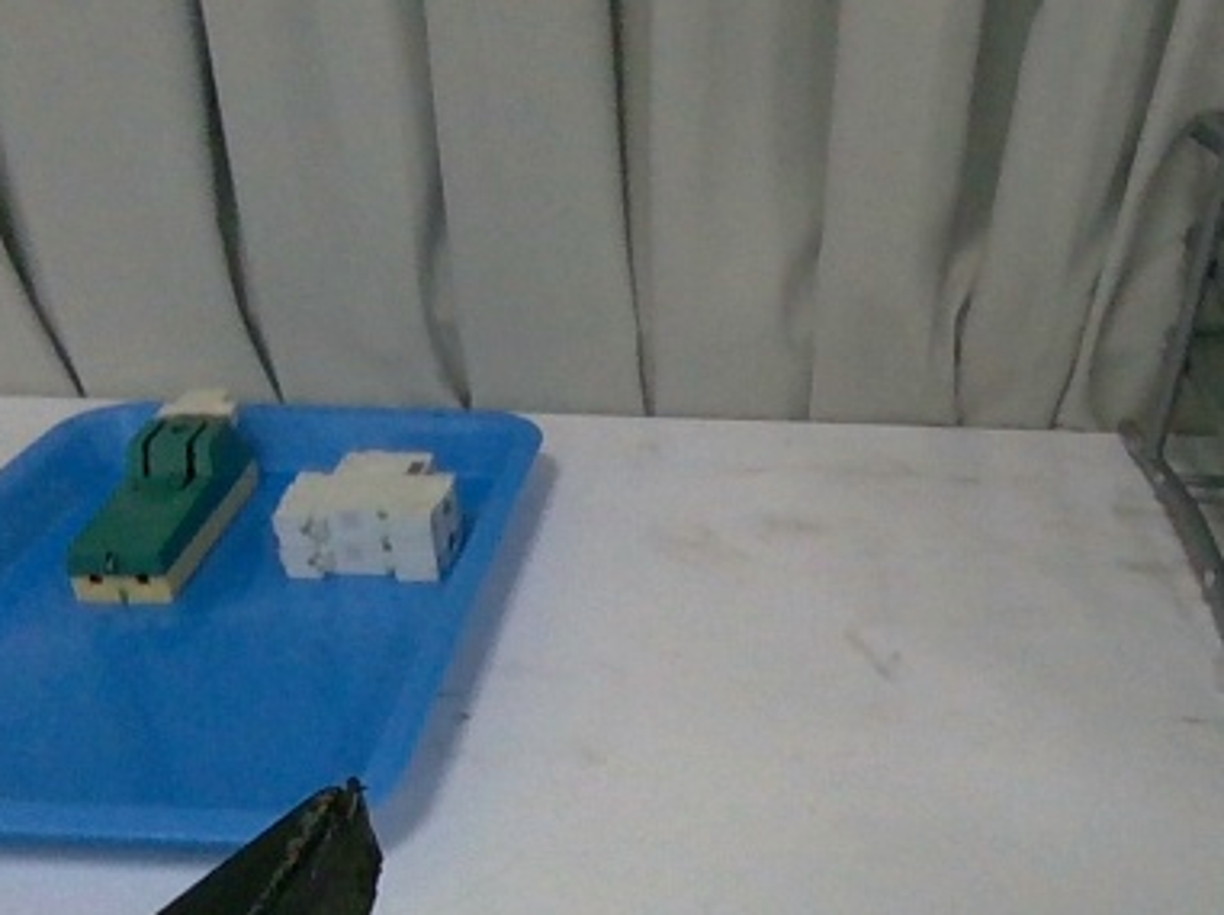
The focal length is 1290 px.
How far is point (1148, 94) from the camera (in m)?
0.64
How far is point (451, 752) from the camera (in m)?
0.51
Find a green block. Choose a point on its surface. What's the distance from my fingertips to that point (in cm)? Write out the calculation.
Where the fingertips would meet: pixel (873, 800), depth ≈ 10.2 cm
Green block: pixel (155, 528), depth ≈ 59.4 cm
Forward = object depth - fingertip depth = 59.4 - 10.2 = 49.2 cm
Right of the fingertips ≈ -29.0 cm
Down from the fingertips ≈ -2.2 cm
Straight-line distance = sqrt(forward^2 + right^2 + down^2) = sqrt(49.2^2 + (-29.0)^2 + (-2.2)^2) = 57.2 cm
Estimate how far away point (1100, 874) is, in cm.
45.4
